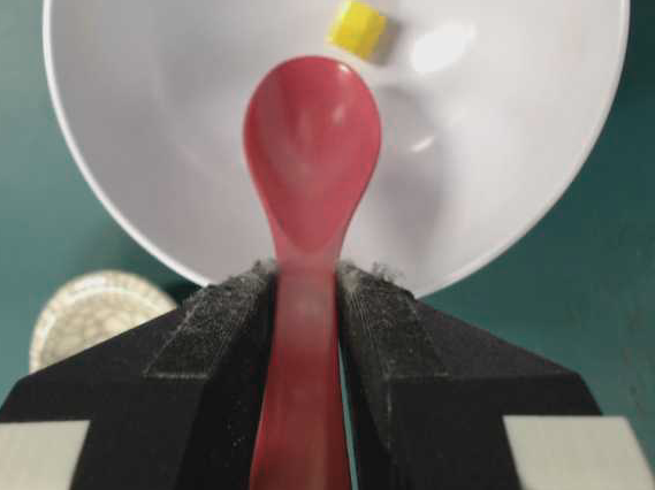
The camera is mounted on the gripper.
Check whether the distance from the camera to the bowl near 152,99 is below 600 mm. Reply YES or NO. YES.
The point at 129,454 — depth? 76 mm.
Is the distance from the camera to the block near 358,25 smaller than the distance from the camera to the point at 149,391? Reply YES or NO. NO.
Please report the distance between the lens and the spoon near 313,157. 179 mm.
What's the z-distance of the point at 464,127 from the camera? 235 mm.
